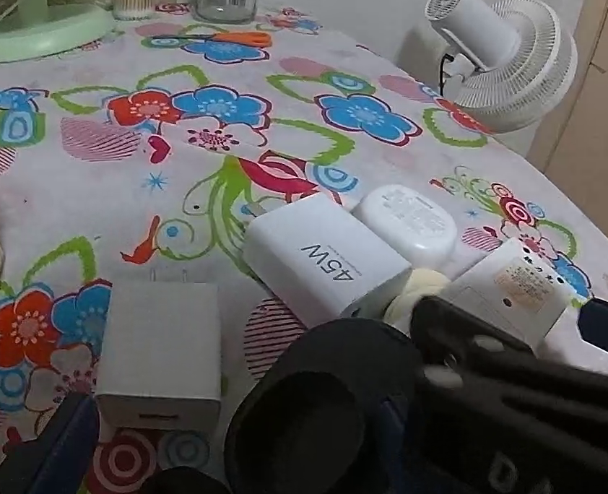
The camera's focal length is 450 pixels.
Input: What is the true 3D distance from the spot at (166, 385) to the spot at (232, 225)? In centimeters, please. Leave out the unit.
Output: 10.6
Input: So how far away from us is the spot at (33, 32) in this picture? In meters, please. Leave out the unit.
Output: 0.365
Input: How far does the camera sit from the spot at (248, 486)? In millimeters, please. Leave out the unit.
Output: 113
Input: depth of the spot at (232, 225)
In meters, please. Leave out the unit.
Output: 0.214
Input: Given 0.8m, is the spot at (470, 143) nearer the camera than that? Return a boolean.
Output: True
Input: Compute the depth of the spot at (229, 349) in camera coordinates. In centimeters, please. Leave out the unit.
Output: 16.3
